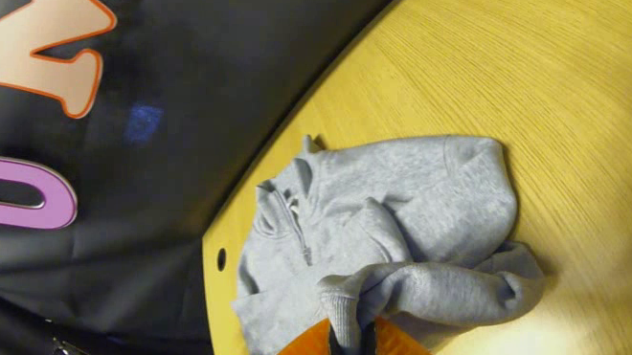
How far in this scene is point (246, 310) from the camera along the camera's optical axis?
15.79 inches

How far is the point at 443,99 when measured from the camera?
10.73 inches

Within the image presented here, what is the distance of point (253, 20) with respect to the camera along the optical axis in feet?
1.104

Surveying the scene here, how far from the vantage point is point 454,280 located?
0.128m

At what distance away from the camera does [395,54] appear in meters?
0.352

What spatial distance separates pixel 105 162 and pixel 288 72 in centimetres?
35.1

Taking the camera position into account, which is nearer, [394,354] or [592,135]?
[394,354]

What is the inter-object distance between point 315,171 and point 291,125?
0.178 m

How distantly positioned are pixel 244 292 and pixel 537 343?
14.90 inches

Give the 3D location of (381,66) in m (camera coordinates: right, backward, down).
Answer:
(0.080, -0.365, -0.163)

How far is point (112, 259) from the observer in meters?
0.580

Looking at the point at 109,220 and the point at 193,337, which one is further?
the point at 193,337

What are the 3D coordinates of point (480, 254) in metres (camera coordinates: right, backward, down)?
(0.110, -0.180, 0.058)

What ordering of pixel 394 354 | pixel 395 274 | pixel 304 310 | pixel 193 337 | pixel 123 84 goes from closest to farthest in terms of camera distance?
pixel 394 354 → pixel 395 274 → pixel 304 310 → pixel 123 84 → pixel 193 337

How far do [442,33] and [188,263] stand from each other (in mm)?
781

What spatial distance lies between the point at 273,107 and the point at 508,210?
380 mm

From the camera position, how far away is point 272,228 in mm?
406

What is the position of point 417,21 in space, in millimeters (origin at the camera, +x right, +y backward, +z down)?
(123, -332, -230)

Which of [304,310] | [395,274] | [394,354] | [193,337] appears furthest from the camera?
[193,337]

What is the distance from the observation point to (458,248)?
189 mm

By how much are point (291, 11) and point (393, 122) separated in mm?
206

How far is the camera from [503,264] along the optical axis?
16.2 cm
